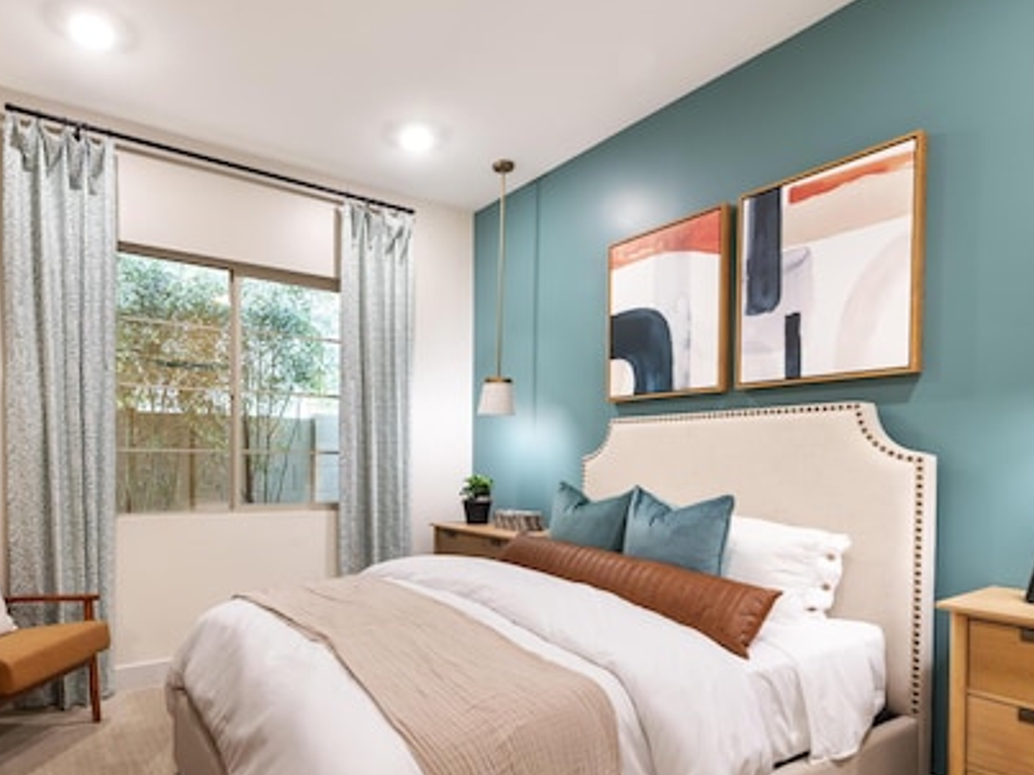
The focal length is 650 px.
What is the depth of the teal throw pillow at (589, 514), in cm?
264.1
